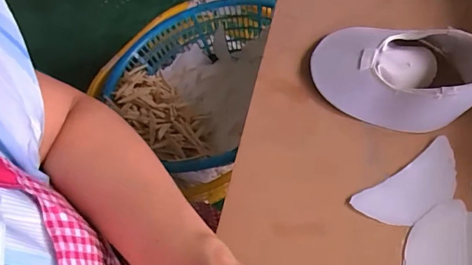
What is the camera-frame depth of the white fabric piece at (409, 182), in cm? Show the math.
Opposite edges: (354, 208), (449, 143)
Physical size across the view ≈ 10.1 cm
Size in the image = sqrt((449 - 354)^2 + (208 - 143)^2) = 115 px
Focal length ≈ 410 px
Depth = focal length * physical size / size in the image = 410 * 10.1 / 115 = 36.0 cm
